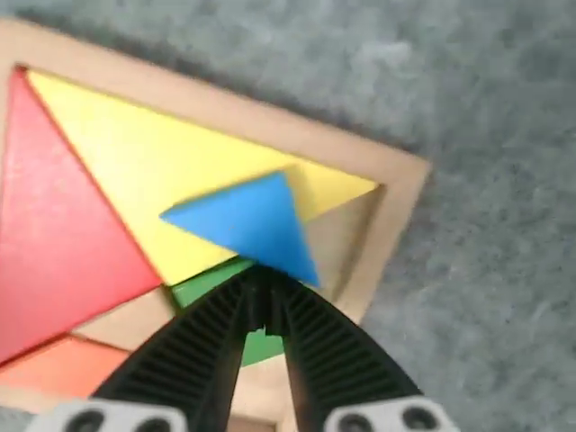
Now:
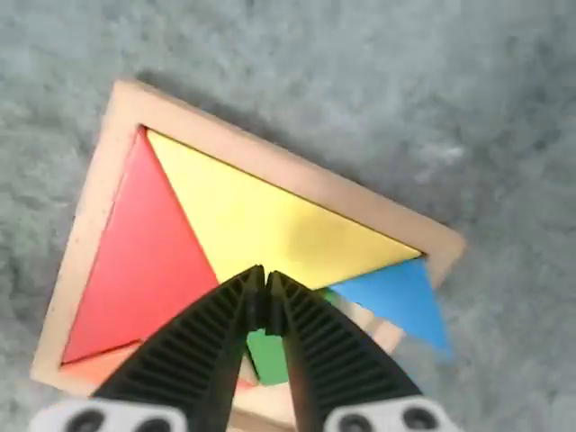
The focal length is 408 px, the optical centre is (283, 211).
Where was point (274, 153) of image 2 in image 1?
[186, 83]
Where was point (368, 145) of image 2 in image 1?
[303, 66]
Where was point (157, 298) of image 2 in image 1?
[84, 279]
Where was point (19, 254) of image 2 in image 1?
out of view
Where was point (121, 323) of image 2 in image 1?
[49, 314]
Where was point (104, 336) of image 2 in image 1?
[33, 331]
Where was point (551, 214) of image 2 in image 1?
[536, 126]
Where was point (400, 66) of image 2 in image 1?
out of view
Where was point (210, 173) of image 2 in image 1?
[115, 117]
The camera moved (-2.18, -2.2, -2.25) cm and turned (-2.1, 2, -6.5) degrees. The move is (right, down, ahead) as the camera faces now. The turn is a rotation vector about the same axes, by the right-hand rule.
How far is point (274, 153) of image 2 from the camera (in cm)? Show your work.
Match in image 1: (186, 83)
Lens distortion: small
With the camera's turn undone = (186, 83) rotated by (2.1, -2, 6.5) degrees = (186, 54)
Shift in y = 54 - 153 = -99 px
Pixels from centre = 54 - 211 = -157 px
Depth = (focal length × move down - pixels from centre × move ahead) / shift = (408 × (-2.2) - (-157) × (-2.25)) / (-99) = (-897.6 - 353.25) / (-99) = -1250.85 / (-99) = 12.6 cm
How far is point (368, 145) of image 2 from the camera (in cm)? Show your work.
Match in image 1: (303, 66)
Lens distortion: small
With the camera's turn undone = (303, 66) rotated by (2.1, -2, 6.5) degrees = (306, 52)
Shift in y = 52 - 145 = -93 px
Pixels from centre = 52 - 211 = -159 px
Depth = (focal length × move down - pixels from centre × move ahead) / shift = (408 × (-2.2) - (-159) × (-2.25)) / (-93) = (-897.6 - 357.75) / (-93) = -1255.35 / (-93) = 13.5 cm
